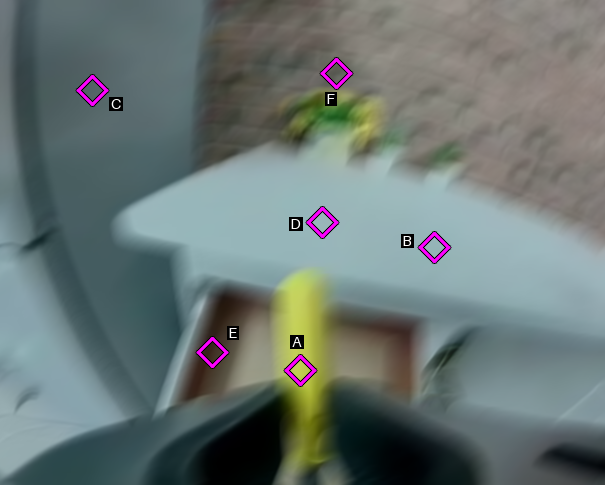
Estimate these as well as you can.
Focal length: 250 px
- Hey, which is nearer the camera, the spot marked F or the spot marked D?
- The spot marked D.
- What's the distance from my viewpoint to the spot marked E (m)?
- About 0.331 meters.
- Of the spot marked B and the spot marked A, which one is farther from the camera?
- The spot marked B.
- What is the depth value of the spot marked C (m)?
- About 0.260 meters.
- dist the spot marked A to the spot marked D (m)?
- About 0.163 meters.
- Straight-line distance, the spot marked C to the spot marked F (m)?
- About 0.553 meters.
